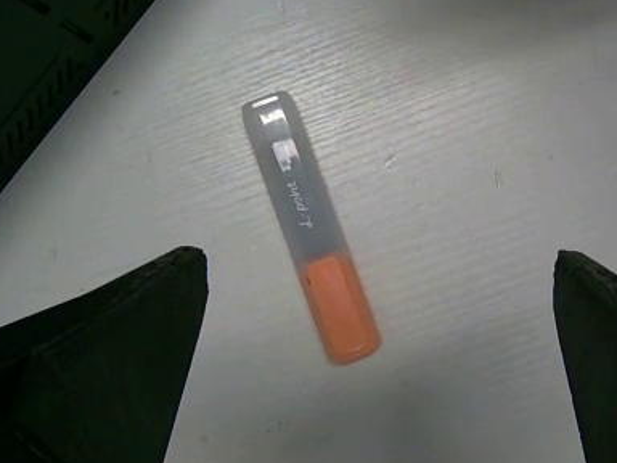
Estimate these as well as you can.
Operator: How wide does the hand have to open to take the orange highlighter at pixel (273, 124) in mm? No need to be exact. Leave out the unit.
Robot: 23
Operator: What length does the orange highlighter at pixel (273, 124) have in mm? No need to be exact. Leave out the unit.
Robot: 119
